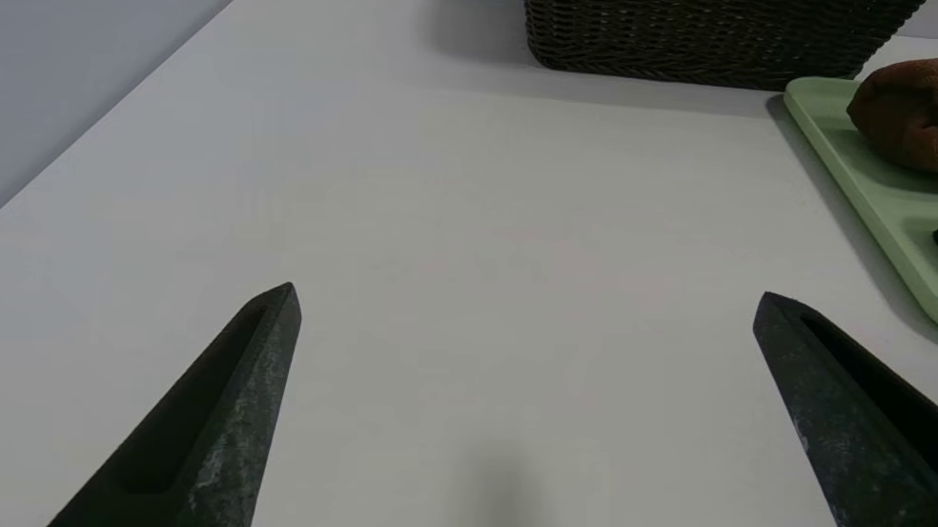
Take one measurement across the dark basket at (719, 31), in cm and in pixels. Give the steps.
True span ≈ 24.1 cm
Opposite edges: (527, 33), (893, 33)
Span in the image = 893 - 527 = 366 px
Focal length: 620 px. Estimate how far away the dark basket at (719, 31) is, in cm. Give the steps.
Depth = focal length × true span / span in the image = 620 × 24.1 / 366 = 40.8 cm
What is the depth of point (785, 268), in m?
0.293
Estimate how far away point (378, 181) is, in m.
0.326
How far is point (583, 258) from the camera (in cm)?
28.8
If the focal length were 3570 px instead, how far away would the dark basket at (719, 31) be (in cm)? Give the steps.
Depth = focal length × true span / span in the image = 3570 × 24.1 / 366 = 235.1 cm
